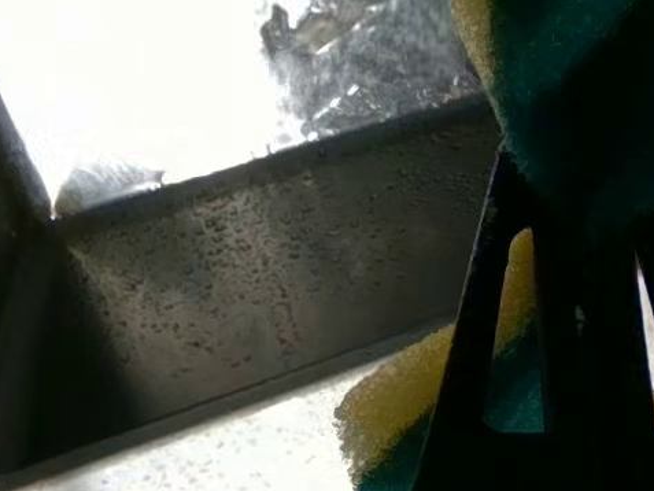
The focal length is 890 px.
Q: If you stretched a string from the surface at (x=137, y=242) straight to the surface at (x=429, y=59), how long would it be?
A) 44.6 centimeters B) 20.3 centimeters
A: B)
Q: In the actual world, the surface at (x=314, y=102) is how far from the surface at (x=348, y=255)?
A) 32.1 centimeters B) 50.3 centimeters C) 13.1 centimeters D) 20.5 centimeters
A: C)
Q: Roughly how far is the surface at (x=55, y=40) from the surface at (x=235, y=55) in the actual scene?
A) 20.5 centimeters B) 4.3 centimeters C) 44.5 centimeters D) 9.4 centimeters
A: D)
Q: depth from camera for the surface at (x=221, y=427)
A) 63.5 centimeters B) 37.6 centimeters
A: B)
Q: the depth at the surface at (x=235, y=55)?
A) 77.2 centimeters B) 52.8 centimeters C) 36.1 centimeters D) 24.7 centimeters
A: B)
